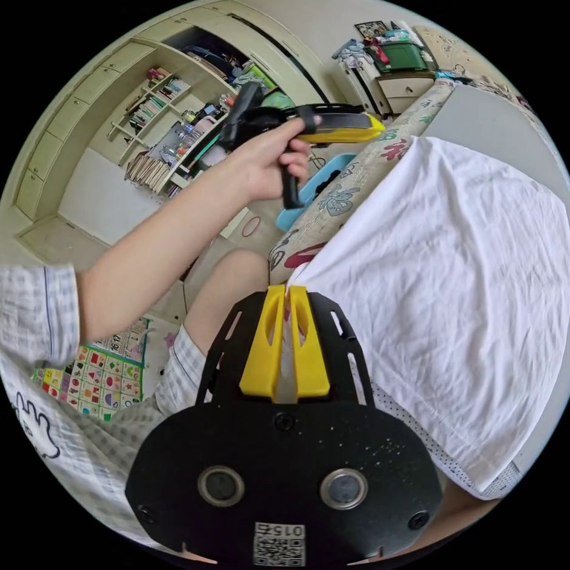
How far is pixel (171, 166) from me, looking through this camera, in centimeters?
About 108.9 cm

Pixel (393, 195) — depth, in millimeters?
About 197 mm

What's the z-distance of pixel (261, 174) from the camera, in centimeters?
About 17.7 cm

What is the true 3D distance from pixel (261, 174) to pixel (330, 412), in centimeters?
About 22.3 cm

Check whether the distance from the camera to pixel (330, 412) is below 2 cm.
No

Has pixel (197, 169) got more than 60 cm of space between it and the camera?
Yes

